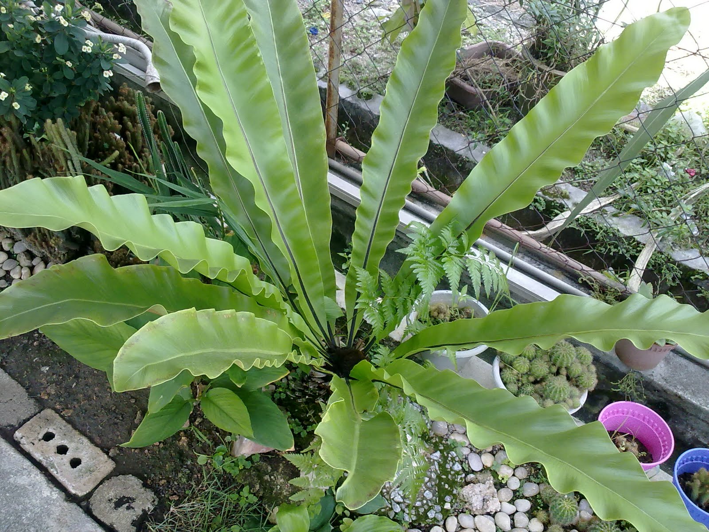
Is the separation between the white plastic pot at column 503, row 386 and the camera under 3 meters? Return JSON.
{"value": true}
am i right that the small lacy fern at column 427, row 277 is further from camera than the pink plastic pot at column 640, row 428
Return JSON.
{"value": false}
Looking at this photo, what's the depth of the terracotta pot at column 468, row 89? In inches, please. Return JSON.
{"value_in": 73.0}
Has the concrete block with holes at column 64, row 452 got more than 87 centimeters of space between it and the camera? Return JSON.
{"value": true}
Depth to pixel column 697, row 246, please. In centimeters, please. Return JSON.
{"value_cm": 156.0}
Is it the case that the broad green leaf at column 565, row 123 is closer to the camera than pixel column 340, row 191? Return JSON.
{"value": true}
